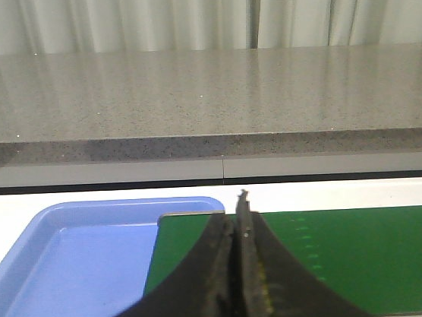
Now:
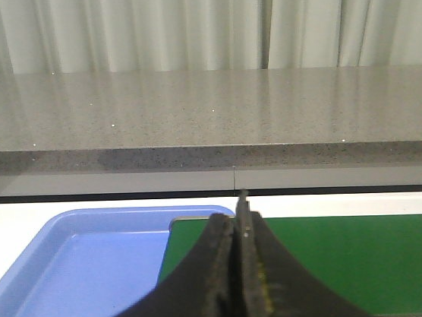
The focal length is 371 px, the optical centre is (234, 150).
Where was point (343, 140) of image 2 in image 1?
[332, 128]
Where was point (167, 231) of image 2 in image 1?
[155, 224]
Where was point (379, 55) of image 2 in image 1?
[370, 34]
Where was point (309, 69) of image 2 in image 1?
[299, 49]
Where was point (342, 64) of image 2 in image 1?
[332, 44]
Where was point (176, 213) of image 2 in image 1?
[164, 206]
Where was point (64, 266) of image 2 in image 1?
[54, 261]
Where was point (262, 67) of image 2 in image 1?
[252, 46]
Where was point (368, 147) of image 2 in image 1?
[356, 135]
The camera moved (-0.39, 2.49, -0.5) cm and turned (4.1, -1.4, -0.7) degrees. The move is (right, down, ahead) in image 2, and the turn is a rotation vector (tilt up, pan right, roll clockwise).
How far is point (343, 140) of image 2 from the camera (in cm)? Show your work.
Match in image 1: (332, 128)
Lens distortion: small
With the camera's turn undone = (332, 128) rotated by (-4.1, 1.4, 0.7) degrees = (342, 156)
Shift in y = 156 - 140 = 16 px
Pixels from centre = 156 - 150 = 6 px
Depth = (focal length × move down - pixels from centre × move ahead) / shift = (371 × 2.49 - 6 × (-0.5)) / 16 = (923.79 - (-3)) / 16 = 926.79 / 16 = 57.9 cm
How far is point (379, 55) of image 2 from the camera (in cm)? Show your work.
Match in image 1: (370, 34)
Lens distortion: small
With the camera's turn undone = (370, 34) rotated by (-4.1, 1.4, 0.7) degrees = (379, 63)
Shift in y = 63 - 55 = 8 px, too small to triangulate
Depth by eye ≈ 117.3 cm
